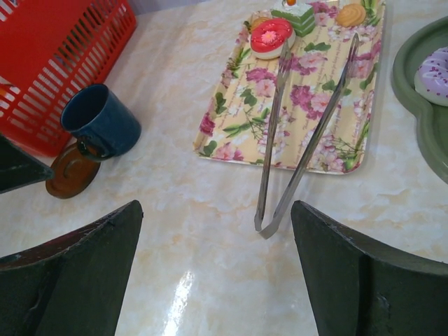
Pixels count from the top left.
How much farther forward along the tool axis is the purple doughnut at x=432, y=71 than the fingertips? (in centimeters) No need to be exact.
18
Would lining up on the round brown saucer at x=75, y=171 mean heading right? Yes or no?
no
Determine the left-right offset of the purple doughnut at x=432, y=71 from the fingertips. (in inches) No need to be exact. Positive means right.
9
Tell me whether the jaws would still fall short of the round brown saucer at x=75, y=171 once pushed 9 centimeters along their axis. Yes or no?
yes
